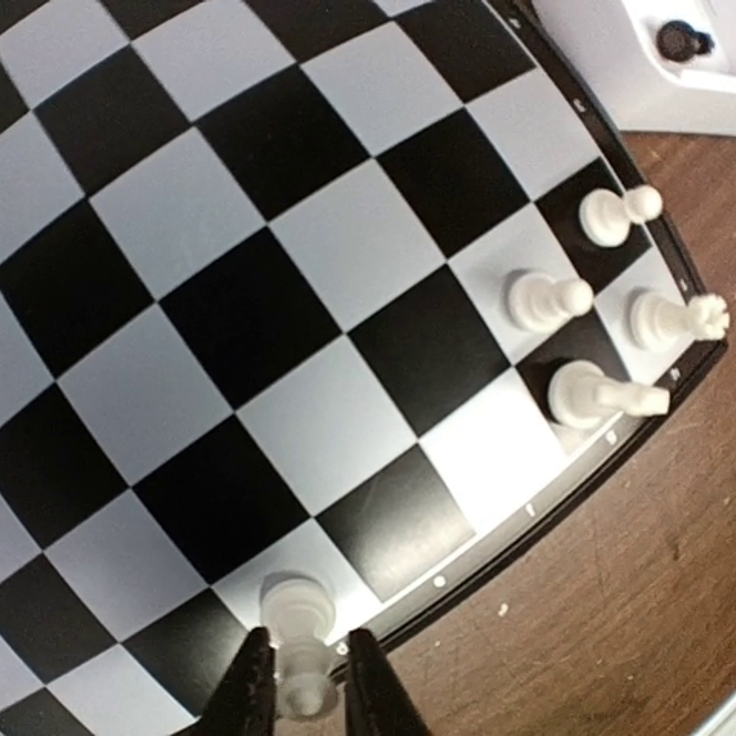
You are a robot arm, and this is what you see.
Operator: I want to know the distance between the gripper fingertips and the white pawn near 607,213.
Robot: 0.130 m, roughly.
Operator: Does the board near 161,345 lie closer than 0.1 m to the tips of the claw? True or false?
Robot: True.
